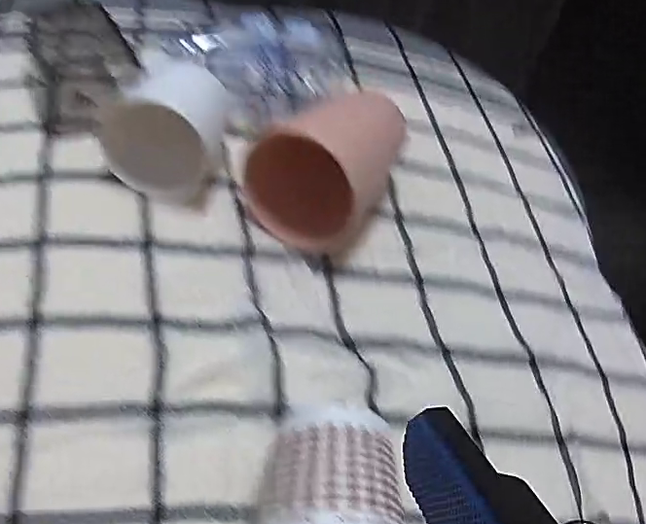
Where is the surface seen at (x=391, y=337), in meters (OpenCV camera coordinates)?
(0.039, 0.042, 0.329)

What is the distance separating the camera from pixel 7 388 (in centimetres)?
24.2

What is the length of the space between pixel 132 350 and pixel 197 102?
14.1cm

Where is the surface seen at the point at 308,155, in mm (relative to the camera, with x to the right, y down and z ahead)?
(-7, -62, 345)

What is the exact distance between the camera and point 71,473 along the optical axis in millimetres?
228

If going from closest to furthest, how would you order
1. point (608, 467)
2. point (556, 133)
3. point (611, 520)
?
point (611, 520) < point (608, 467) < point (556, 133)

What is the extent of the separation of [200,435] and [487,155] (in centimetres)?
33.1

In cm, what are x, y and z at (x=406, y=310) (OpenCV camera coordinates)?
(4.9, 2.8, 34.6)

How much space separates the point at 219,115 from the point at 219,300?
0.351 ft

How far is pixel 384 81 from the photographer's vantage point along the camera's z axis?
19.80 inches

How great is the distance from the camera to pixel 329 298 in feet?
1.101

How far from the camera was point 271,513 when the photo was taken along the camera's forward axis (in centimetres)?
20.4

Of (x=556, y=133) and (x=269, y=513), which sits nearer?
(x=269, y=513)

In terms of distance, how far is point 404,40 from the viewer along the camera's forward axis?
0.567m

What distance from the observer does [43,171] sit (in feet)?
1.087

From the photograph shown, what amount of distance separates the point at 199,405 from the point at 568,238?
31.3 centimetres

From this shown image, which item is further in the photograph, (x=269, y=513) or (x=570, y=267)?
(x=570, y=267)

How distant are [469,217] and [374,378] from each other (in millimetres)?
163

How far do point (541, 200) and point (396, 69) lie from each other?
17.6 centimetres

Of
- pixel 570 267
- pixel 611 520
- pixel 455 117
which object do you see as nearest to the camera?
pixel 611 520

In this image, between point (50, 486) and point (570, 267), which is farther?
point (570, 267)

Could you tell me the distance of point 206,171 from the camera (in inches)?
12.87

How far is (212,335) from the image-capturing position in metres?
0.296
